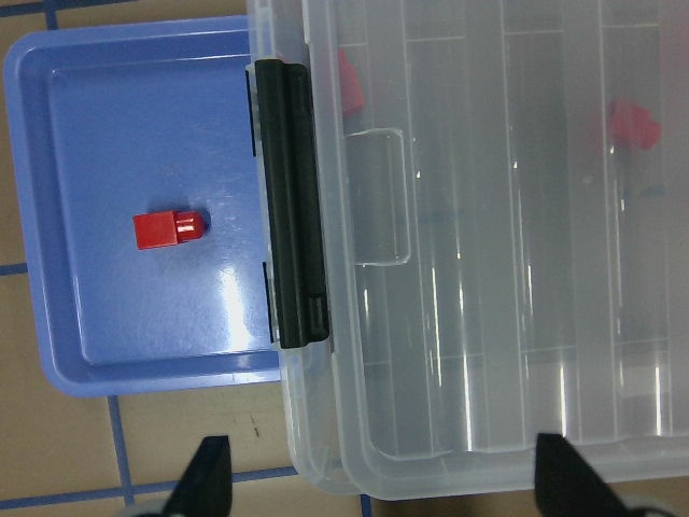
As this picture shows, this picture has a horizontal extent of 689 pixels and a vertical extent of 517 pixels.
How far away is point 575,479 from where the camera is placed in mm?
120

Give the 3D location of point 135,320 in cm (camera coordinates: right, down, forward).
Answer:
(-20.9, 6.1, 48.7)

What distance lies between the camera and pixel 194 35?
0.447 meters

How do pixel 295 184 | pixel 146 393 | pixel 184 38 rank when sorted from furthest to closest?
pixel 146 393 > pixel 184 38 > pixel 295 184

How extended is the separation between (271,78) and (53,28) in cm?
30.6

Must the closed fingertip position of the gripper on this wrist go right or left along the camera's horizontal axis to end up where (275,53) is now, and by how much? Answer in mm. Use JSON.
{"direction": "left", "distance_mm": 57}

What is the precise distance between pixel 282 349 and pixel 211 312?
7.63 inches

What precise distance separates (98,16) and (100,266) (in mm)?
236

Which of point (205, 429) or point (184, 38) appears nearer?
point (184, 38)

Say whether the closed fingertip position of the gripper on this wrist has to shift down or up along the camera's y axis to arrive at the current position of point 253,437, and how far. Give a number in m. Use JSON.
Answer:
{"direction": "down", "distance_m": 0.122}

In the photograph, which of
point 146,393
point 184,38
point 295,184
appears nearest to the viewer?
point 295,184

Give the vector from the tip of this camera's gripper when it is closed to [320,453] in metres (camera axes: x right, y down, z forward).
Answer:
(-0.031, 0.073, 0.174)

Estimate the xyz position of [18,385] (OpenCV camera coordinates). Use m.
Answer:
(-0.328, 0.126, 0.492)

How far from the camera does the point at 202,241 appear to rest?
48.3cm

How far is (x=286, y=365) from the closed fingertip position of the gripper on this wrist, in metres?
0.169

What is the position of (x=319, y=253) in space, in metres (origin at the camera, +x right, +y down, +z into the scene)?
(-0.019, -0.003, 0.319)

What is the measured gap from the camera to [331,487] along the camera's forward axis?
32.2 cm

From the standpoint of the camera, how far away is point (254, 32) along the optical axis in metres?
0.308

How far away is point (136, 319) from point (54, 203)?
134 mm

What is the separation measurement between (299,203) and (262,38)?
10.3cm

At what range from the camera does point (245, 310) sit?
0.490 meters

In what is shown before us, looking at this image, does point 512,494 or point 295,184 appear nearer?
point 295,184

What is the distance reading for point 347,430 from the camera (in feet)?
1.090

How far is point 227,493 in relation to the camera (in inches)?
5.55

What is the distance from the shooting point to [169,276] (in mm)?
485

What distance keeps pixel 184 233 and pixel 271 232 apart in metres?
0.181
